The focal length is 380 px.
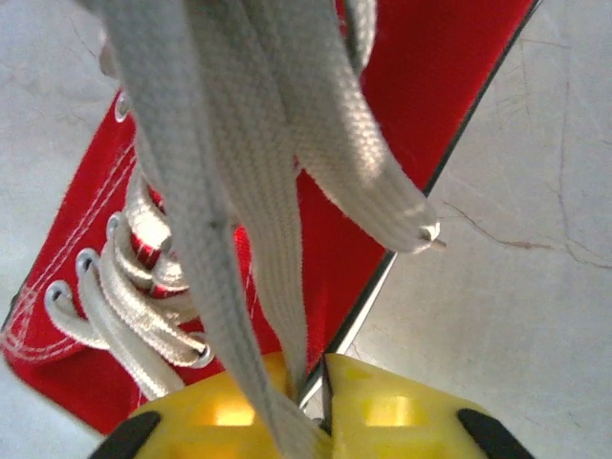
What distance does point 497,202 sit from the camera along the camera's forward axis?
100 millimetres

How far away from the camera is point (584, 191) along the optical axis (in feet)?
0.308

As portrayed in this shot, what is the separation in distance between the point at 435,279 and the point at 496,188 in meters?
0.030

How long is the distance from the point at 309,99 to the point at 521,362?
0.095 m

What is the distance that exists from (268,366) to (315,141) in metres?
0.049

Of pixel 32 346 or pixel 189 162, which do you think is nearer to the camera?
pixel 189 162

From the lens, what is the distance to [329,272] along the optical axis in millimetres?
84

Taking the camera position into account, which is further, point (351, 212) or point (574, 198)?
point (574, 198)

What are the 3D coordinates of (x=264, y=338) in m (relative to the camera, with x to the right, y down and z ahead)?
(-0.009, 0.026, 0.092)

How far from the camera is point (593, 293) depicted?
3.82 inches

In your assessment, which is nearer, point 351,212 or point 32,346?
point 351,212

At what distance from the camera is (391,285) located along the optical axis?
11.2cm

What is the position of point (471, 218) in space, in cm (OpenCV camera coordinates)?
(4.7, -0.3, 10.3)

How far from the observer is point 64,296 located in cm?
9.6

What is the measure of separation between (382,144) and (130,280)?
0.058 meters

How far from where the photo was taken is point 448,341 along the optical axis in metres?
0.110

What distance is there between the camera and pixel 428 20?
0.218 feet

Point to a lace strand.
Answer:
[277,287]
